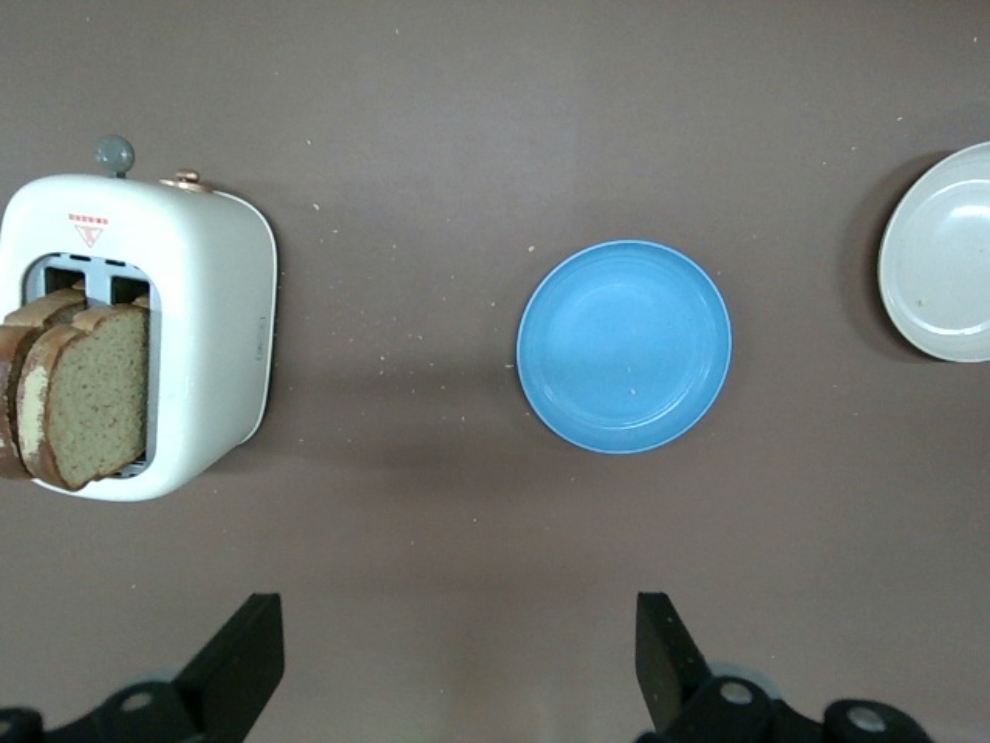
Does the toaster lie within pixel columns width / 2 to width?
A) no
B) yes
A) no
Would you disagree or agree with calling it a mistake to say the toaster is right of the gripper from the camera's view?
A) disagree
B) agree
B) agree
